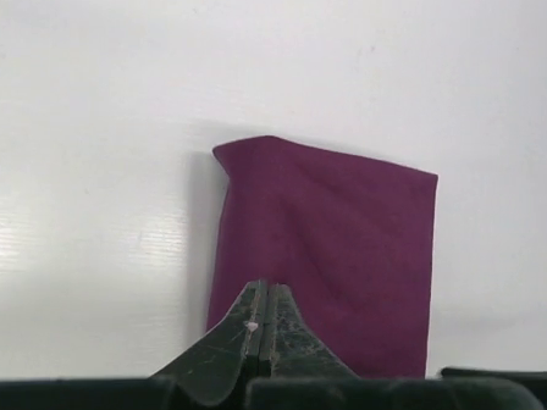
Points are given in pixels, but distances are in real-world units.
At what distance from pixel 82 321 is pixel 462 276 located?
372 mm

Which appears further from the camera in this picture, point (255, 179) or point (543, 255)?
point (543, 255)

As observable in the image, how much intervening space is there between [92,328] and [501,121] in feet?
1.601

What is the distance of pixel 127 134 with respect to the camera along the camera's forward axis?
0.345 meters

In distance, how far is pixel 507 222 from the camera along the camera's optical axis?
1.777 ft

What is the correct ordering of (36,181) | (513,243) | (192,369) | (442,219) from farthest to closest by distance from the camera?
(513,243), (442,219), (36,181), (192,369)

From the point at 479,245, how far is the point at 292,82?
0.274 metres

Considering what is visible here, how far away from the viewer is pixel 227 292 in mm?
337

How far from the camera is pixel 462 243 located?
49.9cm

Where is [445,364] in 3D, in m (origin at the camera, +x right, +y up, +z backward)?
(0.175, -0.162, -0.470)

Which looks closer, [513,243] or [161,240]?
[161,240]

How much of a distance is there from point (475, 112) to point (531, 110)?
108mm

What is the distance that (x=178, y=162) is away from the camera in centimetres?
36.1

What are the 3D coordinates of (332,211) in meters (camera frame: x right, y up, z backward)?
(0.047, -0.006, -0.376)

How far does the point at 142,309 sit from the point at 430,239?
0.845 ft

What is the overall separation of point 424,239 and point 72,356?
0.299 m

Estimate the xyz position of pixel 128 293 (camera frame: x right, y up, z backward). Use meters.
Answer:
(-0.101, -0.062, -0.333)

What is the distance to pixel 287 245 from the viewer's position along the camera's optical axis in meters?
0.351

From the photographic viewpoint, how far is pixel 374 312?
0.387 m

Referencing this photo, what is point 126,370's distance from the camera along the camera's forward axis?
325 millimetres

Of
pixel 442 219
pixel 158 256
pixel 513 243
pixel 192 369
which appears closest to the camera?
pixel 192 369

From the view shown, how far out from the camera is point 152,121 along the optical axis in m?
0.355

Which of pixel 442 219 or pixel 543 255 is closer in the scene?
pixel 442 219
